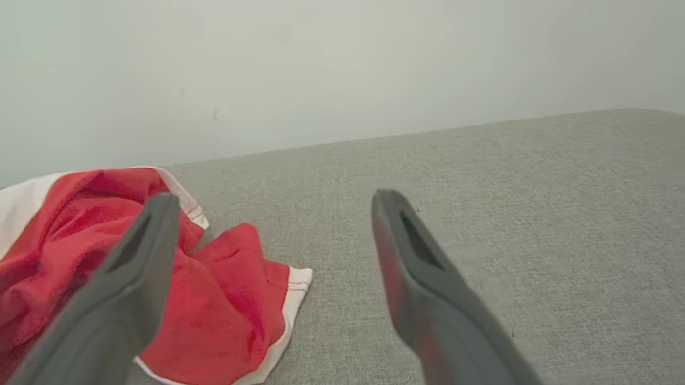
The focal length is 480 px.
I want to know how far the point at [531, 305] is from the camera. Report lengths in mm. About 261 mm
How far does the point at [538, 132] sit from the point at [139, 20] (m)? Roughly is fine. About 0.45 m
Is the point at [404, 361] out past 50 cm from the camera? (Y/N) N
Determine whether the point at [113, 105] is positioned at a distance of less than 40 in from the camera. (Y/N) Y
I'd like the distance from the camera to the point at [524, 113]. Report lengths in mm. About 635 mm
